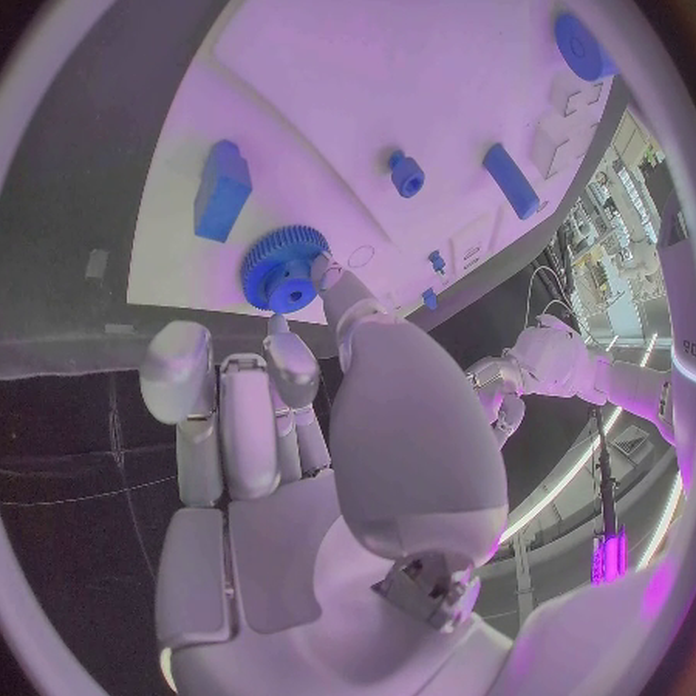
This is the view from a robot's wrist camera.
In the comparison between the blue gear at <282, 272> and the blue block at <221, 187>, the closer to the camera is the blue block.
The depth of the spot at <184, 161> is 5 cm.
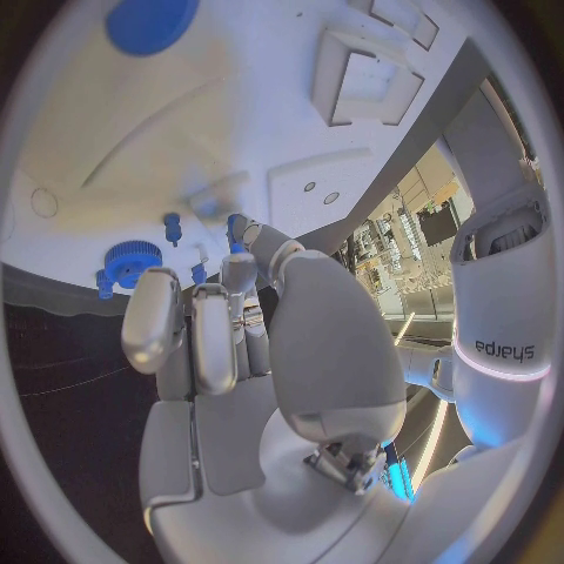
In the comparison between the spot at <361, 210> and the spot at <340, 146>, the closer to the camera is the spot at <340, 146>.
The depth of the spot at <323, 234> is 34 cm.
